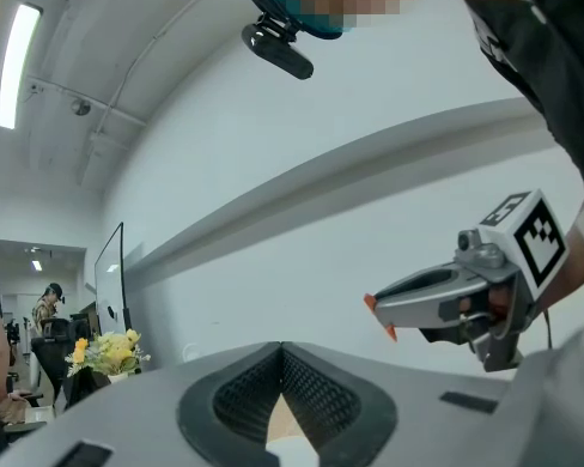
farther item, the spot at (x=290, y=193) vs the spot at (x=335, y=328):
the spot at (x=290, y=193)
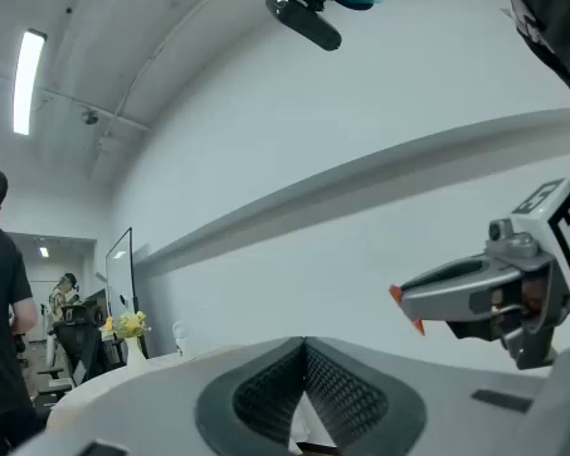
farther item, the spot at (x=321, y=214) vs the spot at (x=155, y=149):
the spot at (x=155, y=149)
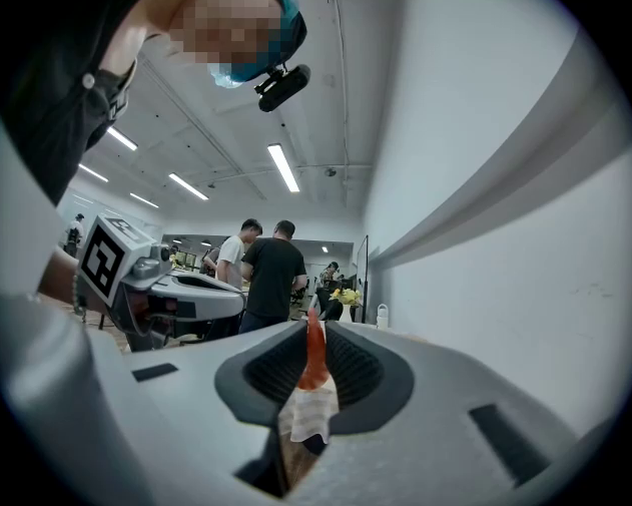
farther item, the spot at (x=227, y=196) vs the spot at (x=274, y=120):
the spot at (x=227, y=196)
